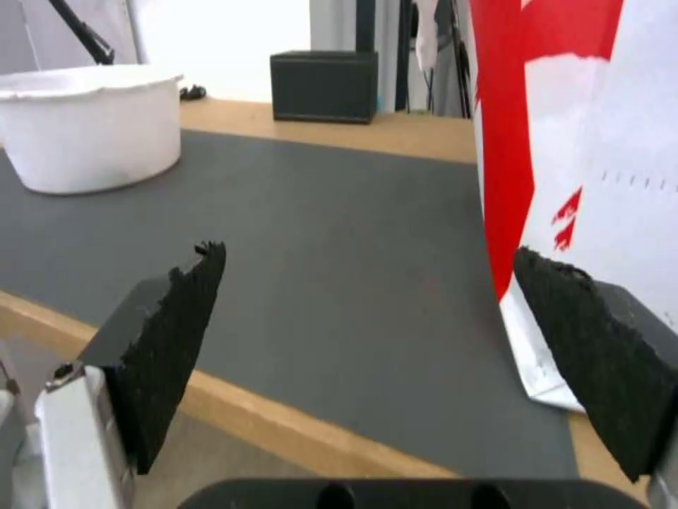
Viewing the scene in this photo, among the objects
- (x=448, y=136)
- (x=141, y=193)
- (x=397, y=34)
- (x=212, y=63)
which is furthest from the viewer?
(x=397, y=34)

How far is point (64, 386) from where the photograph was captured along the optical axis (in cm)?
6.8

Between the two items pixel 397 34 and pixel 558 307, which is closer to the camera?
pixel 558 307

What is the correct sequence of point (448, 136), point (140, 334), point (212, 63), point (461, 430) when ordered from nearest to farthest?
point (140, 334) < point (461, 430) < point (448, 136) < point (212, 63)

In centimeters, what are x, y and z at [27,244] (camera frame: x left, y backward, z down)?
(32.2, -35.6, -0.8)

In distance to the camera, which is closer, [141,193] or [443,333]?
[443,333]

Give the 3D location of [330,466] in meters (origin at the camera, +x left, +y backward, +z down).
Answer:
(0.005, -0.199, 0.091)

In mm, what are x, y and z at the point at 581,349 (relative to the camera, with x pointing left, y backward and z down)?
(-65, -92, 19)

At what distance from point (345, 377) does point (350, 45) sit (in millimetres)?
937

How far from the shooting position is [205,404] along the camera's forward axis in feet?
0.748

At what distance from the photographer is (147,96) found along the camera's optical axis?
41.5cm

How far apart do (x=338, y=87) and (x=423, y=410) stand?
568mm

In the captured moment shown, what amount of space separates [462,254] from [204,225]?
278 millimetres

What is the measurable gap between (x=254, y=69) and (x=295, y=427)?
829 mm

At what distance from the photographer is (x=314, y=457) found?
7.97 inches

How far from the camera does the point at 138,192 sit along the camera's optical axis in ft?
1.480

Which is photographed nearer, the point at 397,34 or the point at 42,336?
the point at 42,336

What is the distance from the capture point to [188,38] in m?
0.927

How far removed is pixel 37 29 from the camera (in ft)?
3.449

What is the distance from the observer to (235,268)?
0.327 meters

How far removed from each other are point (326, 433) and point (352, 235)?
19.7 cm

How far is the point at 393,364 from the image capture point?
0.241 meters

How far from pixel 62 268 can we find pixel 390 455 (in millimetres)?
329
